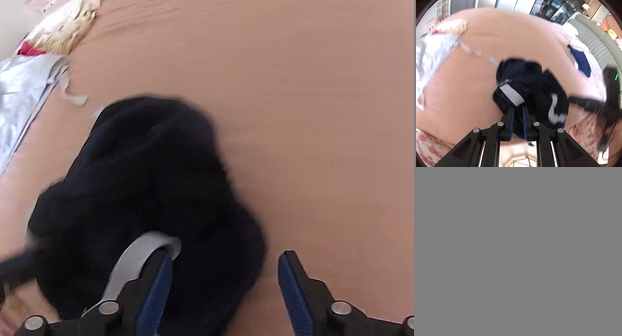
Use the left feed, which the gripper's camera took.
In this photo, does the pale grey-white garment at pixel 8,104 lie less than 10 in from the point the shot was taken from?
No

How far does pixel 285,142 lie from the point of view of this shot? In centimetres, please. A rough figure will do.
The camera is 20 cm from pixel 285,142.

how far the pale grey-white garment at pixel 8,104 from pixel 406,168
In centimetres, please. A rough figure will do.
About 59 cm apart.

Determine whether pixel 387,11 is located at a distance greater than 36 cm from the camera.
No

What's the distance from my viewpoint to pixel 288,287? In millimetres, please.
91 mm or so.

